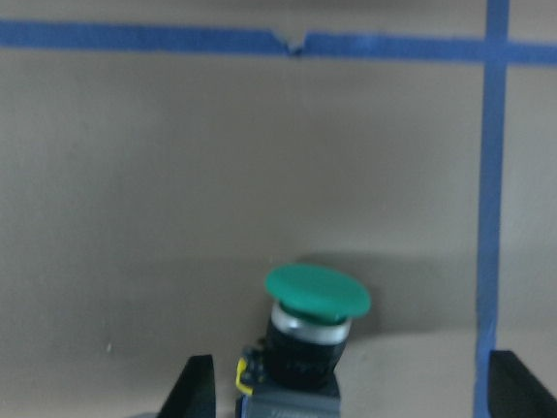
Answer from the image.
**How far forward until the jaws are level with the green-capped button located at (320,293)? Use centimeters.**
1.9 centimeters

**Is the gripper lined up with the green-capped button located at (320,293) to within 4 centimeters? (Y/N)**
Y

